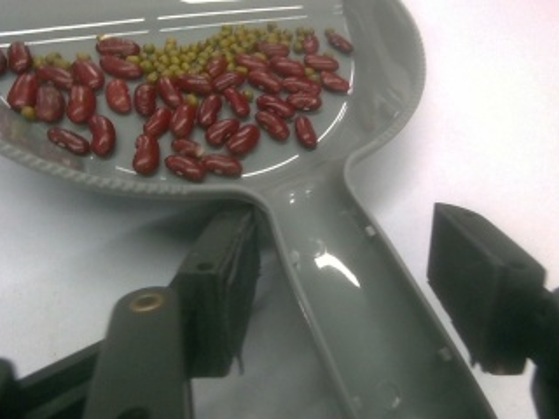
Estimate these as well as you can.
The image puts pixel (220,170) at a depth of 141 mm.
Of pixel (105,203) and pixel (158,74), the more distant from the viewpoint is pixel (158,74).
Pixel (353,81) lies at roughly 184 mm from the camera.
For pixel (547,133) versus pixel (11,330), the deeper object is pixel (547,133).
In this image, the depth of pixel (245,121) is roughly 166 mm.
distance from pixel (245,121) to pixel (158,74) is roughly 44 mm
